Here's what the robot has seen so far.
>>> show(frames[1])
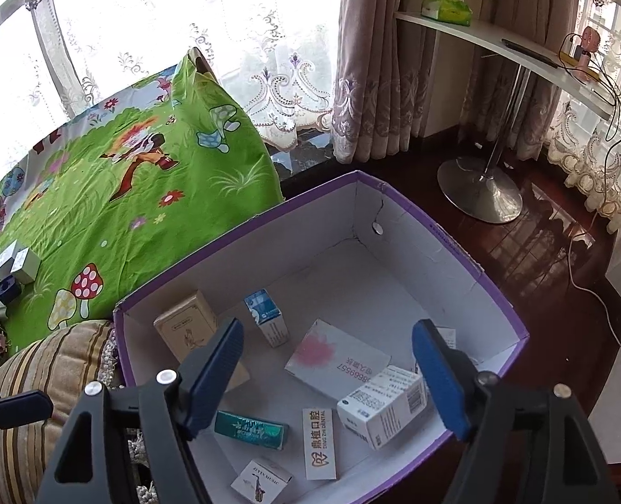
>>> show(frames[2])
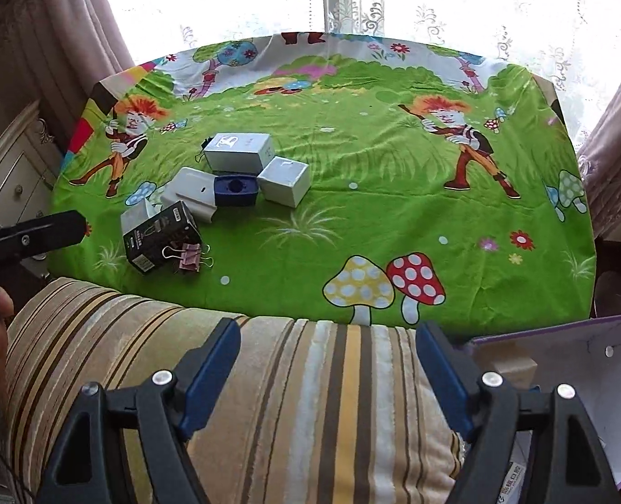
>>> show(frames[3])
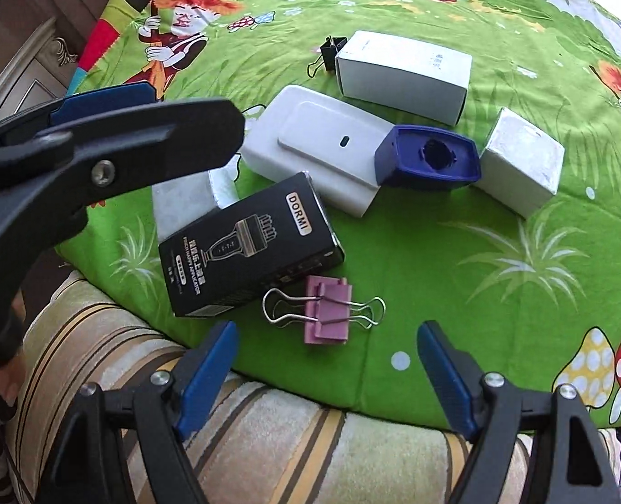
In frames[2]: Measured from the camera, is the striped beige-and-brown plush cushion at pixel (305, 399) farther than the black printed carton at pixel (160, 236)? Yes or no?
No.
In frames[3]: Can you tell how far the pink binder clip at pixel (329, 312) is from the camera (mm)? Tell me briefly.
Around 124mm.
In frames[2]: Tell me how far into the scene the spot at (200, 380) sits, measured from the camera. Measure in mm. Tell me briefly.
It's 77mm away.
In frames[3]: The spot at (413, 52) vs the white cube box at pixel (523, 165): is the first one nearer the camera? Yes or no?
No.
